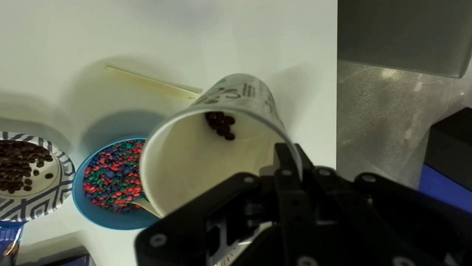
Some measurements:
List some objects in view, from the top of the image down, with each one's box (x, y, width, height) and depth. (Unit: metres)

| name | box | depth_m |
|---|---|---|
| patterned white bowl | [0, 132, 75, 90] | 0.422 |
| blue bowl | [73, 137, 86, 93] | 0.462 |
| blue snack package | [0, 225, 23, 41] | 0.422 |

